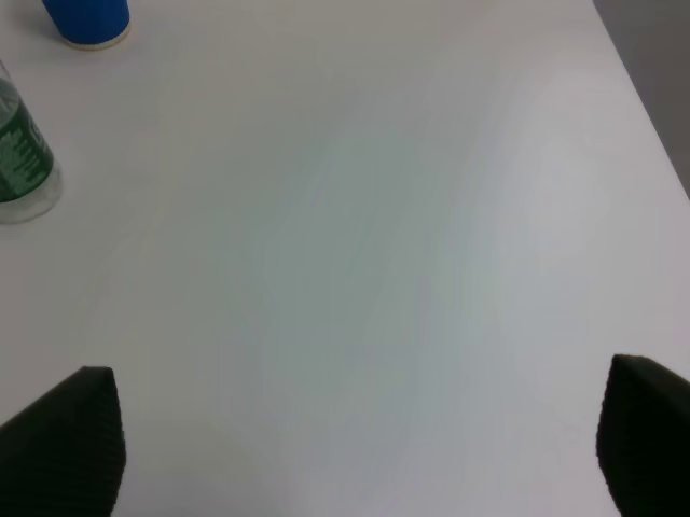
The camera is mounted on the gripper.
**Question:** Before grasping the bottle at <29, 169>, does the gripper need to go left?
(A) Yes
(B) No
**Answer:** (A) Yes

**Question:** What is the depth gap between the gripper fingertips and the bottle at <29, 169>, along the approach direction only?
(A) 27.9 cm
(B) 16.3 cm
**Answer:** (A) 27.9 cm

